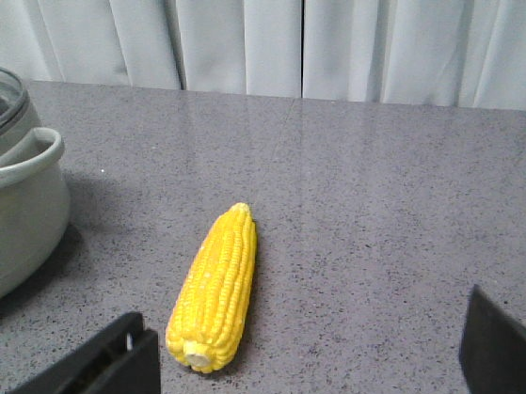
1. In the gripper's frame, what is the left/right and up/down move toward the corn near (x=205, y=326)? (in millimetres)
65 left and 105 down
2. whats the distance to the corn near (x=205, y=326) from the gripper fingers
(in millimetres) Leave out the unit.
203
